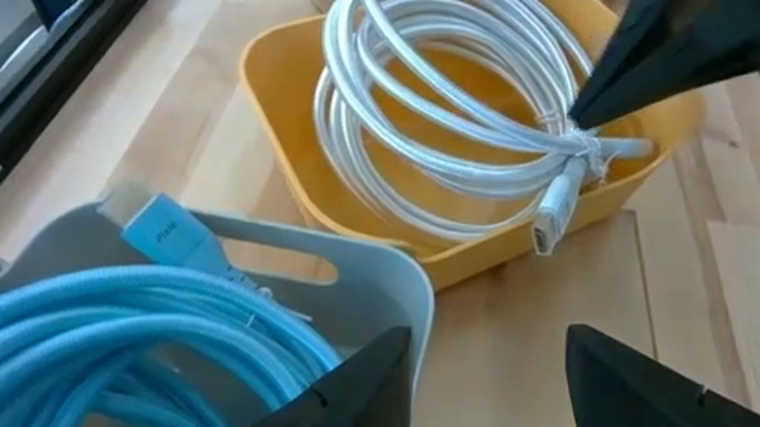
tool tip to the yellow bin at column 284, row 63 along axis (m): 0.190
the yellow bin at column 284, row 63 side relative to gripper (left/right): left
